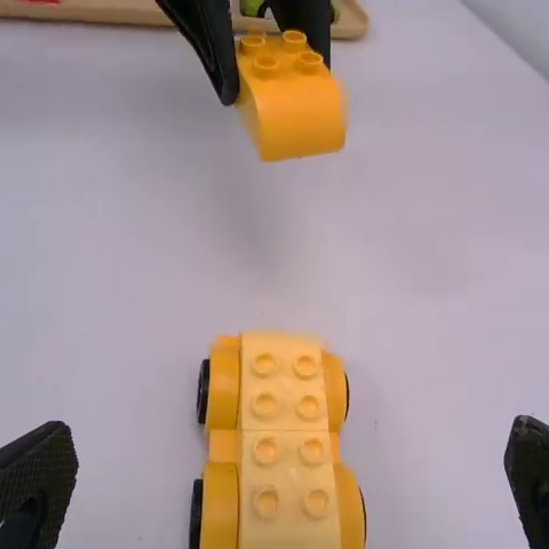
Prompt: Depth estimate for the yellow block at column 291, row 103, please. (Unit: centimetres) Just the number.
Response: 15.1

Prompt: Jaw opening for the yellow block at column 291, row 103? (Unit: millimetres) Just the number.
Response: 37

